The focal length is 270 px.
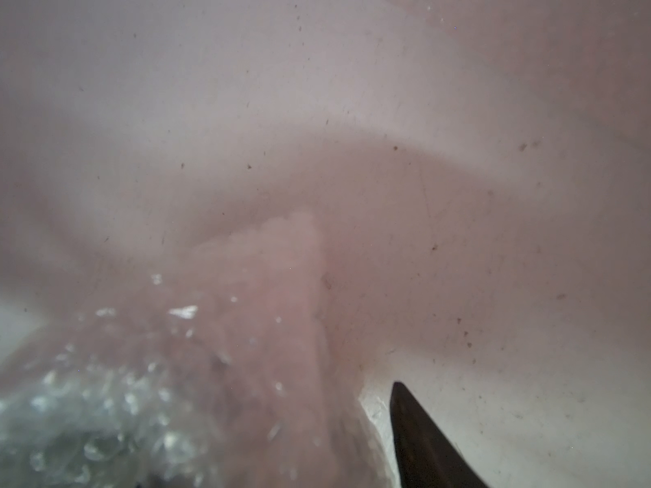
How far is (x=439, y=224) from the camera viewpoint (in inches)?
5.00

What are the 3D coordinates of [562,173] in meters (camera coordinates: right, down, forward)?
(0.103, -0.029, 0.122)

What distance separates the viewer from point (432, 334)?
0.427ft

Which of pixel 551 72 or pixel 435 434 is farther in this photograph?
pixel 551 72

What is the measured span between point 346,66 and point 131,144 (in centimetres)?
11.2

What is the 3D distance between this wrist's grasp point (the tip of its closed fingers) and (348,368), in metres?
0.043

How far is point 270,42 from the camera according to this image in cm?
12.8

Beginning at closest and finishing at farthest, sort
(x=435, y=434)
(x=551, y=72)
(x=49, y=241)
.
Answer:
(x=435, y=434) → (x=551, y=72) → (x=49, y=241)

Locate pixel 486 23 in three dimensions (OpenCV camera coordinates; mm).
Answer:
(71, -90, 122)

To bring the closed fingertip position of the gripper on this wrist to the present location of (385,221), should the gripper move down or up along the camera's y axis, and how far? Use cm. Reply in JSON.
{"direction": "up", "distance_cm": 6.0}

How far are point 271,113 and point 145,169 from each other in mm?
69

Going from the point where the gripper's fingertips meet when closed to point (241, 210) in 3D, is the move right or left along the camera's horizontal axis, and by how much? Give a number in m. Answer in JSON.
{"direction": "left", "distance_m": 0.039}

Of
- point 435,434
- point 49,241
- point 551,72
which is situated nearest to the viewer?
point 435,434

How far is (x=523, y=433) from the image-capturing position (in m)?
0.128

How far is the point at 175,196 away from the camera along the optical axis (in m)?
0.135

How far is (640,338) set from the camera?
0.401 feet

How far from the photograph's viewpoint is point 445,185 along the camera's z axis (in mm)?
126

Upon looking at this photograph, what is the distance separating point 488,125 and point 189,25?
14.8 centimetres

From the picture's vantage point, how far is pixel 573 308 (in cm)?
12.4

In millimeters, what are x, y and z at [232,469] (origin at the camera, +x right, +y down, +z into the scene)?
(-28, 63, 81)

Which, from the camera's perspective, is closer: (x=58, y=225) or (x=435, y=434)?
(x=435, y=434)

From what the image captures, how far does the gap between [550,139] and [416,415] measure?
0.122 metres

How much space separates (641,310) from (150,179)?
23.2 centimetres

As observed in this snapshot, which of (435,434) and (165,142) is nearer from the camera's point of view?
(435,434)

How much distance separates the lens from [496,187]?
12.4 centimetres

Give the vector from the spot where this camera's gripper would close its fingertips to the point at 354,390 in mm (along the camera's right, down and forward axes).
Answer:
(17, 17, 40)

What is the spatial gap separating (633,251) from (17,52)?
312mm
